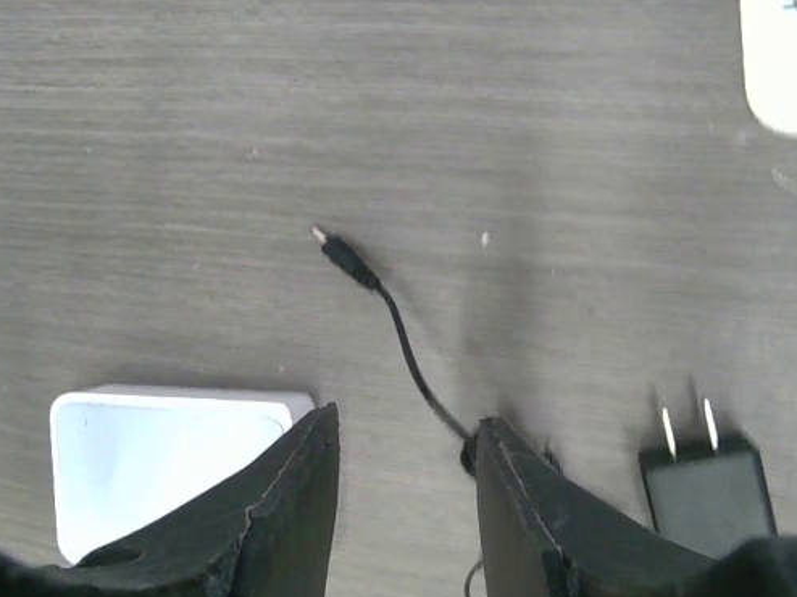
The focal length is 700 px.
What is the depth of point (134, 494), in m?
0.264
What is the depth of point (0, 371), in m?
0.303
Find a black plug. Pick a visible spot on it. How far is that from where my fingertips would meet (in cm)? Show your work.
Where the fingertips would meet: at (399, 428), depth: about 14.9 cm
Black plug: at (702, 475), depth: about 22.2 cm
Ahead = object depth - fingertip depth = 22.2 - 14.9 = 7.3 cm
Right of the fingertips: about 9.5 cm
Down from the fingertips: about 2.3 cm
Straight-line distance = sqrt(ahead^2 + right^2 + down^2) = sqrt(7.3^2 + 9.5^2 + 2.3^2) = 12.2 cm
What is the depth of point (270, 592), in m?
0.083
